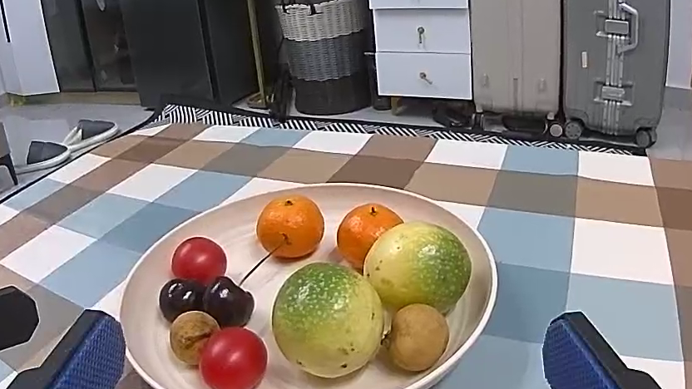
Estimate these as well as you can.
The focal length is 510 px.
Quick one: the orange at (289, 228) wider than 6 cm?
A. No
B. Yes
Answer: A.
What camera-frame translation would place the orange at (289, 228) exactly where the red tomato at (234, 360) is (left/right, up/down, forward/back)?
A. 1.8 cm to the left / 5.2 cm up / 9.6 cm back
B. 1.8 cm to the left / 5.2 cm down / 9.6 cm back
Answer: B.
